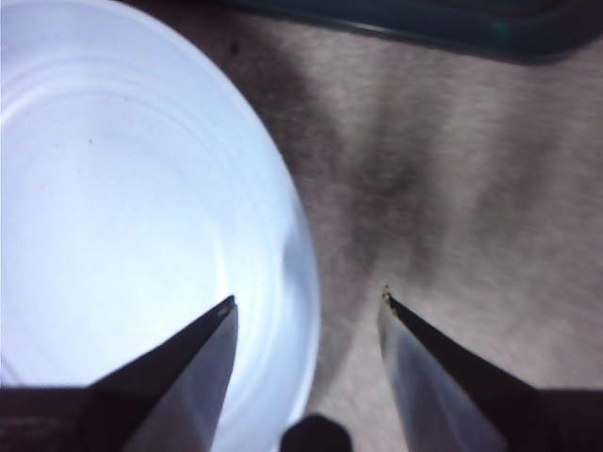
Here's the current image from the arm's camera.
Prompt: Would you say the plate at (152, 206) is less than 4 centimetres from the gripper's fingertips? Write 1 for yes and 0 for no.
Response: 0

